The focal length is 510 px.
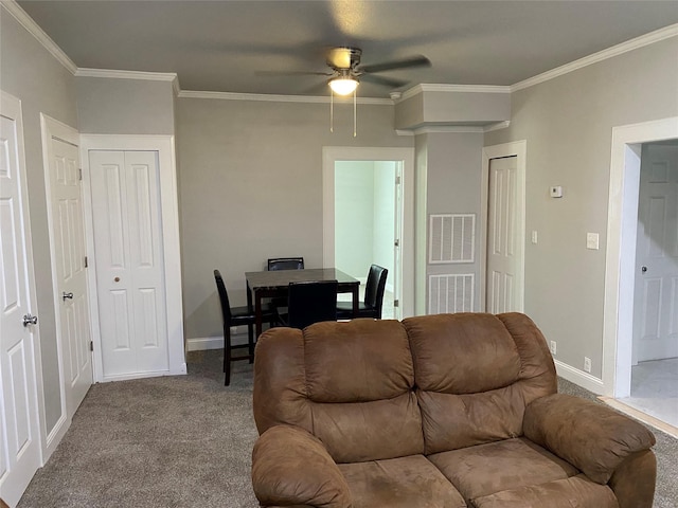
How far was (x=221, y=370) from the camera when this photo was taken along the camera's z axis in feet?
15.1

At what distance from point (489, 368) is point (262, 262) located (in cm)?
333

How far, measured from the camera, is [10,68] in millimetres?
2631

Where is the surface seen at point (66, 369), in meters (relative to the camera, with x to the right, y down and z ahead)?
(-1.88, 0.80, 3.50)

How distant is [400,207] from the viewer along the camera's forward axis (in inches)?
226

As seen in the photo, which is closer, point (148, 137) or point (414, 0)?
point (414, 0)

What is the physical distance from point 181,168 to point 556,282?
12.1ft

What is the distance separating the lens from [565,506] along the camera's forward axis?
73.6 inches

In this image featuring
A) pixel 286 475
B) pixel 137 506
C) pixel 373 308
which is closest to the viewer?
pixel 286 475

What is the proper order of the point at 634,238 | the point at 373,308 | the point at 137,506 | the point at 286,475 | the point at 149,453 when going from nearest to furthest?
the point at 286,475, the point at 137,506, the point at 149,453, the point at 634,238, the point at 373,308

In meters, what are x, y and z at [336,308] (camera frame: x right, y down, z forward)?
(-0.02, 0.45, 4.19)

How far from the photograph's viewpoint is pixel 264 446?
1.94m

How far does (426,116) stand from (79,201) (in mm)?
3135

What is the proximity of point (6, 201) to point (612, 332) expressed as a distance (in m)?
4.03

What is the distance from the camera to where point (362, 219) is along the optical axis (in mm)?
8570

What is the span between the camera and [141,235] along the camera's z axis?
4.33m

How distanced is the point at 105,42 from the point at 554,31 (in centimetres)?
292

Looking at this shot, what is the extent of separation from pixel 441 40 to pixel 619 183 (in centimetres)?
166

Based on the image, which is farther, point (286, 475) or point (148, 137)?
point (148, 137)

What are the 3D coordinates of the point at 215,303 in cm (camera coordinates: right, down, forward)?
(-129, 51, 529)

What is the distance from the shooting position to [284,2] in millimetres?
2689

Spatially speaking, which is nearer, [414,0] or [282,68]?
[414,0]

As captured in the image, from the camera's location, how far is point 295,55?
3.72m
